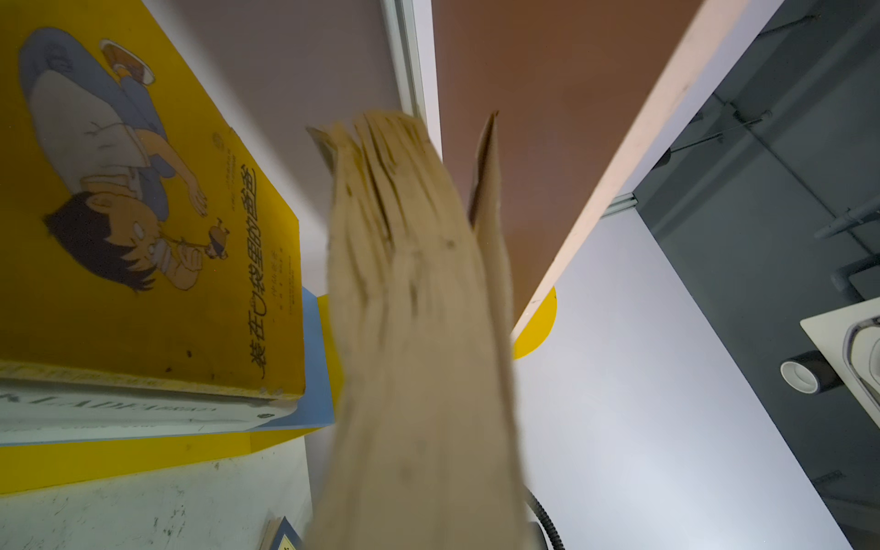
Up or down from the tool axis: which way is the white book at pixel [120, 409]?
Down.

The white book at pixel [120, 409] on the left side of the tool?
Yep.

